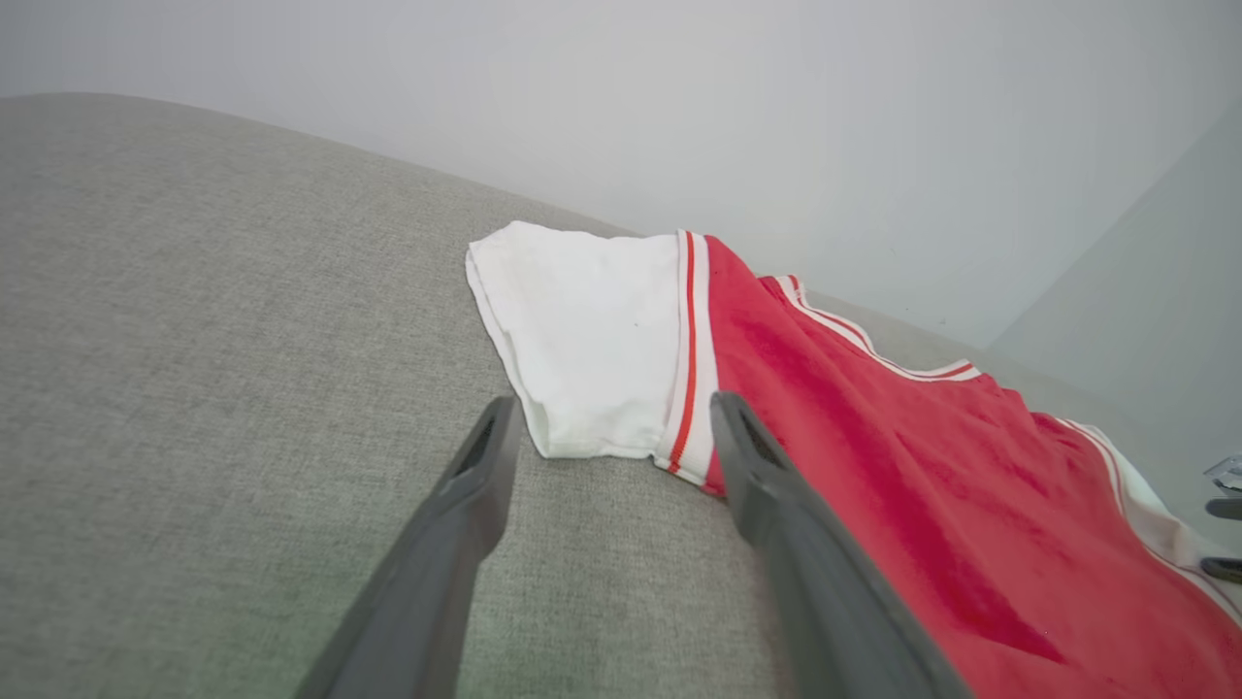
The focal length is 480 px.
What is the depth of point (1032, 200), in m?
0.544
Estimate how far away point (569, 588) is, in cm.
13.7
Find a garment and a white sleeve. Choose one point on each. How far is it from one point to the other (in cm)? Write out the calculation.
Garment: at (985, 520), depth: about 21.4 cm
White sleeve: at (575, 289), depth: about 23.6 cm
Offset across the image: about 21.8 cm
Depth offset = 23.6 - 21.4 = 2.2 cm
Distance = sqrt(offset across the image^2 + depth offset^2) = sqrt(21.8^2 + 2.2^2) = 21.9 cm
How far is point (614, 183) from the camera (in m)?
0.471
